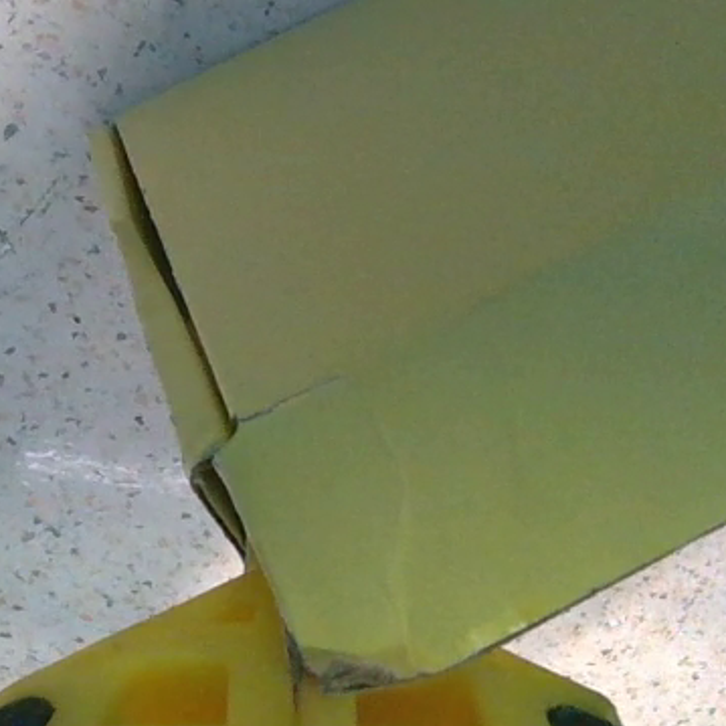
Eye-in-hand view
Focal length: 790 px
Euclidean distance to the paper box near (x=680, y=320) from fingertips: 55 mm
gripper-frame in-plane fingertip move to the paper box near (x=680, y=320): right 42 mm and up 35 mm
